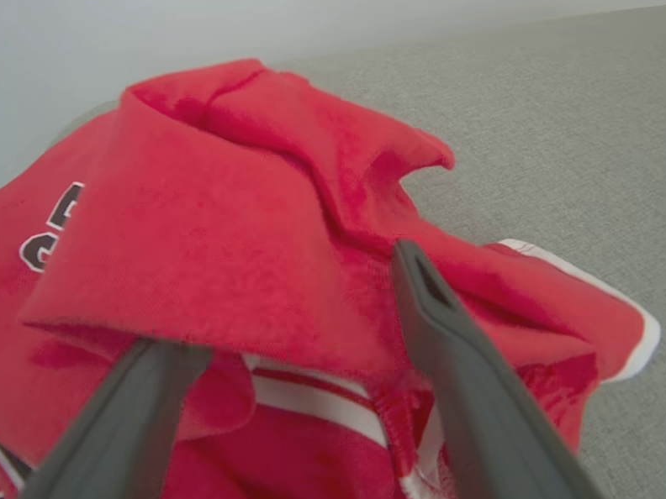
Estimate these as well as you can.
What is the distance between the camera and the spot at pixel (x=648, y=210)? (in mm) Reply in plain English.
The camera is separated from the spot at pixel (x=648, y=210) by 233 mm.
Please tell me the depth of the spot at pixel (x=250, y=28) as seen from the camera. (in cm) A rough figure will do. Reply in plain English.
In camera coordinates, the spot at pixel (x=250, y=28) has a depth of 53 cm.
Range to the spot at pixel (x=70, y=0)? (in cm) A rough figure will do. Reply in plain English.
The estimated depth of the spot at pixel (x=70, y=0) from the camera is 42 cm.
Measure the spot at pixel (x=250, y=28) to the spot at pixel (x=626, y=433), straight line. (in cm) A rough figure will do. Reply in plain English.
The direct distance between the spot at pixel (x=250, y=28) and the spot at pixel (x=626, y=433) works out to 55 cm.
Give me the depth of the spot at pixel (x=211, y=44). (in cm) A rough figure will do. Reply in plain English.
The depth of the spot at pixel (x=211, y=44) is 53 cm.
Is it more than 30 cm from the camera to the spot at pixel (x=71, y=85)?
Yes
